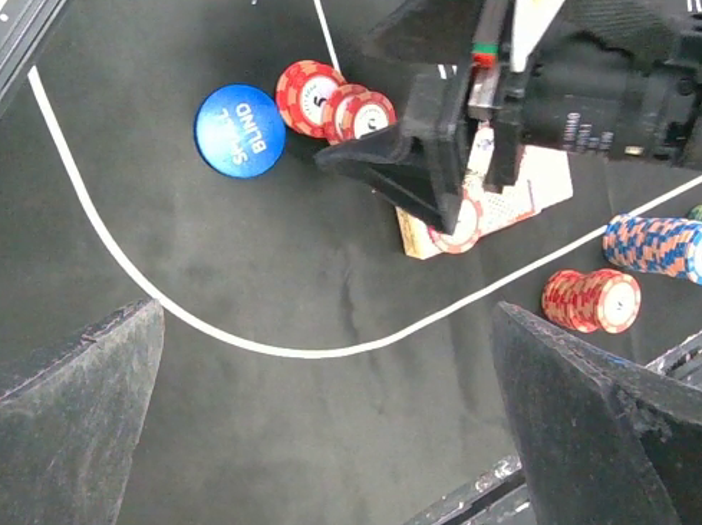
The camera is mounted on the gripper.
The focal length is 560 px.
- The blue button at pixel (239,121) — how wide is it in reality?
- 1.9 inches
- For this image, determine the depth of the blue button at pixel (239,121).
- 11.8 inches
